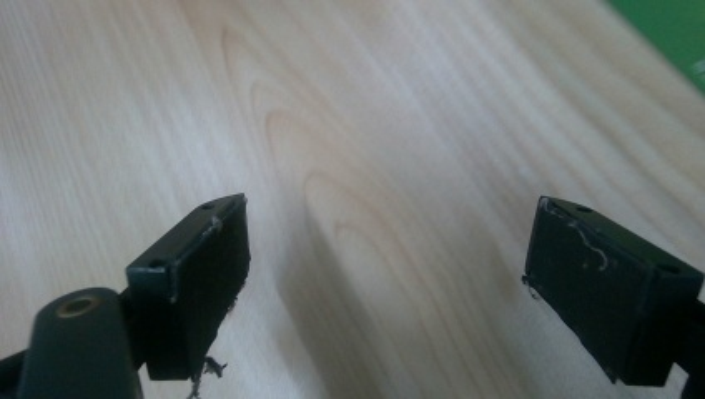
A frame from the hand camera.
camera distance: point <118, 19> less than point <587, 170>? No
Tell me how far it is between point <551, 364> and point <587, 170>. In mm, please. 63
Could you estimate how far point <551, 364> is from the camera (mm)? 104
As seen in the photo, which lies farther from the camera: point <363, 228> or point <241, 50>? point <241, 50>
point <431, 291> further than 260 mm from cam No
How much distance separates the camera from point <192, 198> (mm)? 130
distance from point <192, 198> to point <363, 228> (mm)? 63
